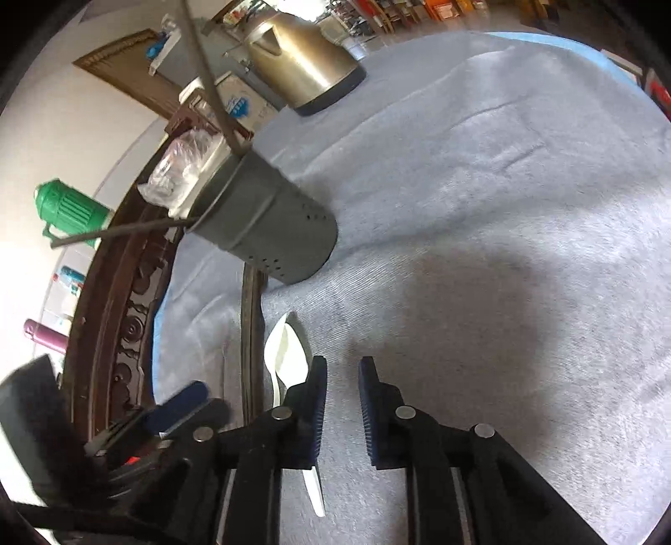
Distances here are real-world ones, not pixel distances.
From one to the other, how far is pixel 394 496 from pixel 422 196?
0.616ft

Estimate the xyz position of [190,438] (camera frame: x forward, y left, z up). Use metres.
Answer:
(0.062, 0.047, -0.045)

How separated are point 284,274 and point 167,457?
0.152 metres

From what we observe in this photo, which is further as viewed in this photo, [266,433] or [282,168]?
[282,168]

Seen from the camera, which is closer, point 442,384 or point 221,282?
point 442,384

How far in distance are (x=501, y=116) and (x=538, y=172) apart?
2.84 inches

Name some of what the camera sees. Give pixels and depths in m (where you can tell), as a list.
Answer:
- holder (269,235): 0.161 m
- chopsticks (252,336): 0.211 m
- green flask (71,210)
- spoon (285,348): 0.180 m

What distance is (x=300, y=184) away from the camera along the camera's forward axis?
0.878 feet

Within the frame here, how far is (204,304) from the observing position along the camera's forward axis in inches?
12.26

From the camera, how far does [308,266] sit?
19.0 centimetres

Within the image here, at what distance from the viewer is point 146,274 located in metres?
0.474

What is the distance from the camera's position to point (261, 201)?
5.83 inches

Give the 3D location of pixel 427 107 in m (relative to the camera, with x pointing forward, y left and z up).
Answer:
(0.194, -0.087, 0.186)

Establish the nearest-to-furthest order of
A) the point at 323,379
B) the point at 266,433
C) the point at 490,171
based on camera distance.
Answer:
the point at 266,433, the point at 323,379, the point at 490,171

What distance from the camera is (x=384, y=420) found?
7.8 cm

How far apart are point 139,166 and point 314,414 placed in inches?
85.58

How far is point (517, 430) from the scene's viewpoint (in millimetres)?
86

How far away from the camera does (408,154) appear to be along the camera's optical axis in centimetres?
18.6
